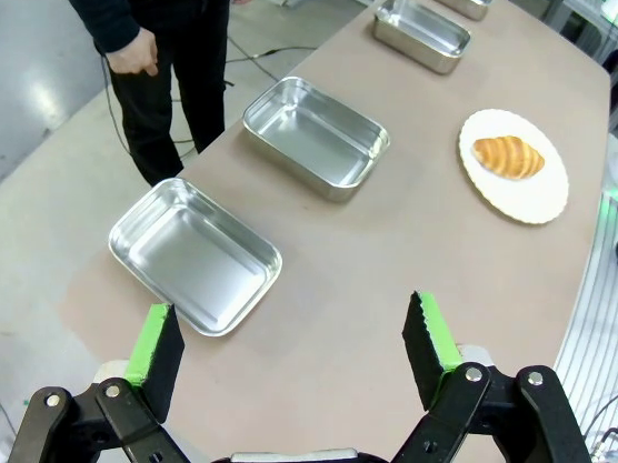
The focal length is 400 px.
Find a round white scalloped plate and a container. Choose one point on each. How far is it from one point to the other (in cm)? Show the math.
Round white scalloped plate: pixel (532, 201), depth: about 54.4 cm
Container: pixel (189, 251), depth: about 50.4 cm
Difference across the image: about 52.8 cm
Depth difference = 54.4 - 50.4 = 4.0 cm
Distance = sqrt(difference across the image^2 + depth difference^2) = sqrt(52.8^2 + 4.0^2) = 53.0 cm
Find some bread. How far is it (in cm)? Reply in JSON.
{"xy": [508, 157], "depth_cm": 55.3}
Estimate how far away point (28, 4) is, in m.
2.199
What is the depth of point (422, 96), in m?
0.651
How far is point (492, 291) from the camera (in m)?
0.485
